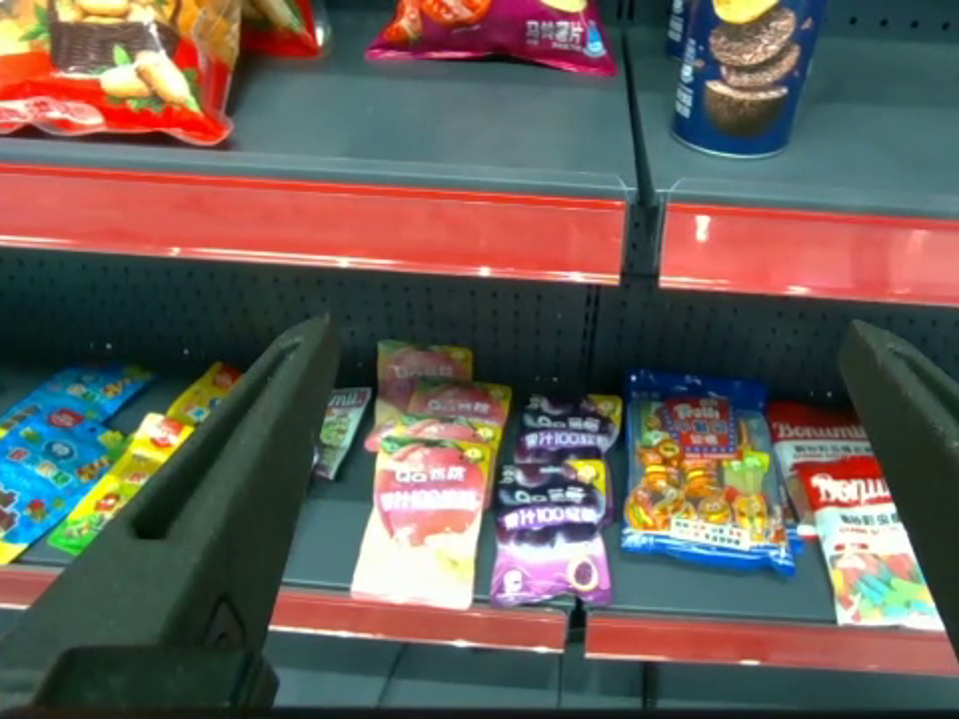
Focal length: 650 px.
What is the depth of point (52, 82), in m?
0.32
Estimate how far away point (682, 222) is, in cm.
30.3
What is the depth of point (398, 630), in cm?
59.9
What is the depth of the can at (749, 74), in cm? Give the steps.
Actual size ≈ 6.2 cm
Edge pixels: (681, 63), (803, 83)
Size in the image = √((803 − 681)² + (83 − 63)²) = 124 px
Depth = focal length × actual size ÷ size in the image = 650 × 6.2 ÷ 124 = 32.5 cm
